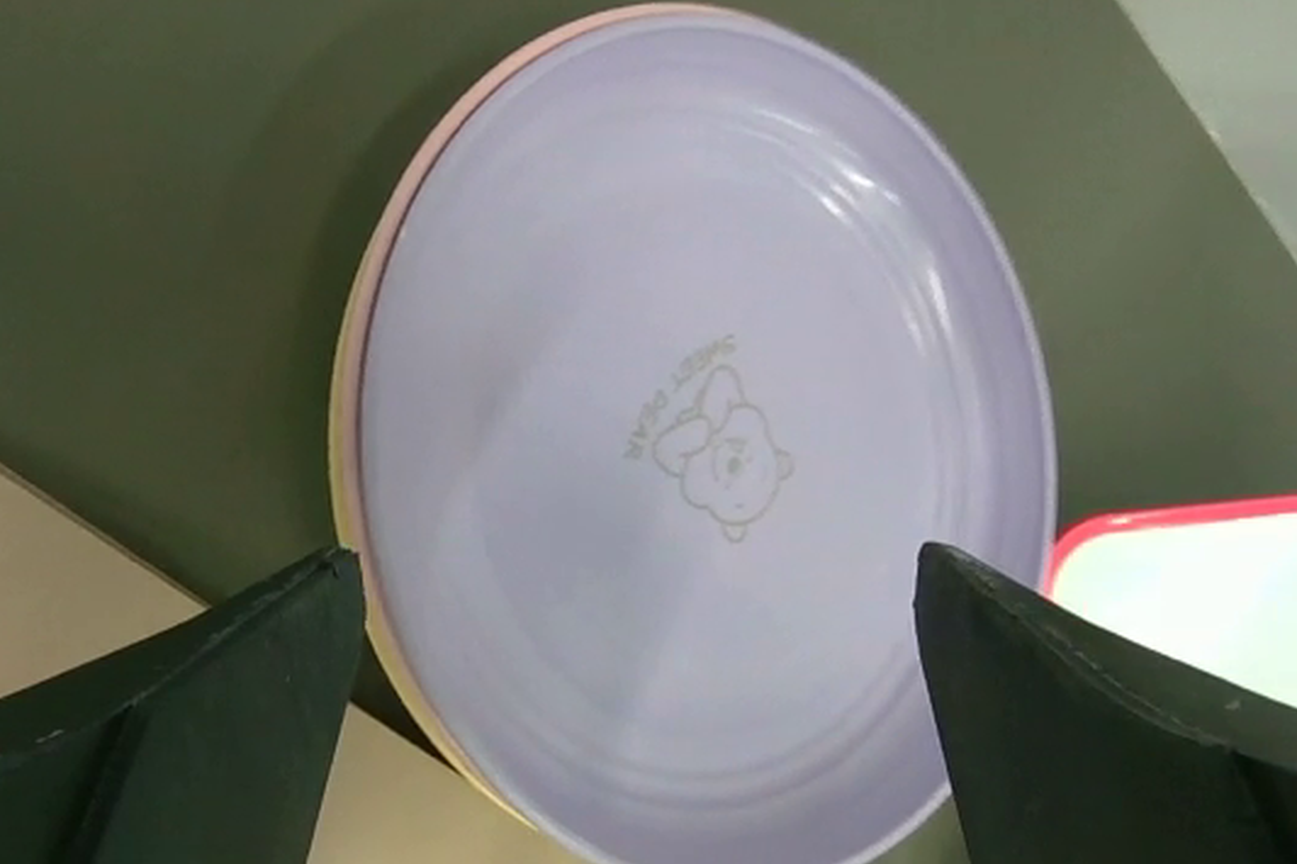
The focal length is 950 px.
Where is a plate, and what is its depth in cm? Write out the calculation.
Pixel: (689, 354)
Endpoints: (531, 820), (853, 68)
Size in pixels = √((853 - 531)² + (820 - 68)²) = 818 px
Actual size ≈ 18.9 cm
Distance = focal length · actual size / size in pixels = 950 · 18.9 / 818 = 21.9 cm
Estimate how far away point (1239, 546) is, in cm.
27.6
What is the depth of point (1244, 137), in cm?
42.0
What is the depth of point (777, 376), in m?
0.25
